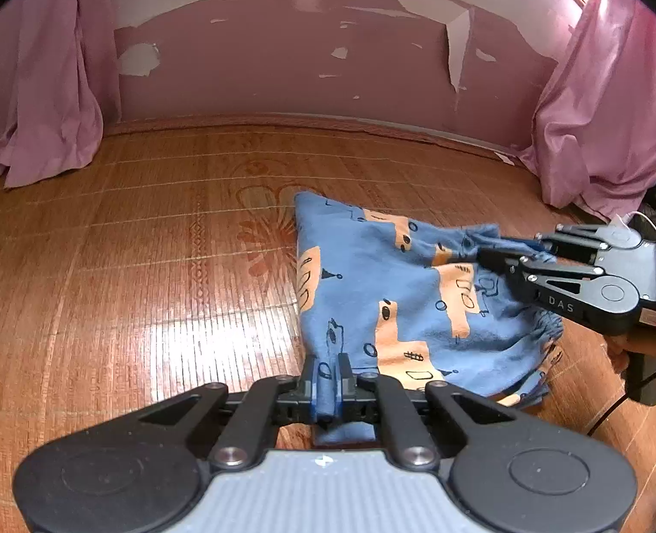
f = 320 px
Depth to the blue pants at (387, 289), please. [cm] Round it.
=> 21 centimetres
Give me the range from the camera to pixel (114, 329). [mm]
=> 178 millimetres
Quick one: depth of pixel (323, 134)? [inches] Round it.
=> 19 inches
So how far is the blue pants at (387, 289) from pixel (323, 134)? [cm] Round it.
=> 34 centimetres
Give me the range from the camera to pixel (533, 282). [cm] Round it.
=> 19 centimetres
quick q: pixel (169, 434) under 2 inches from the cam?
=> No
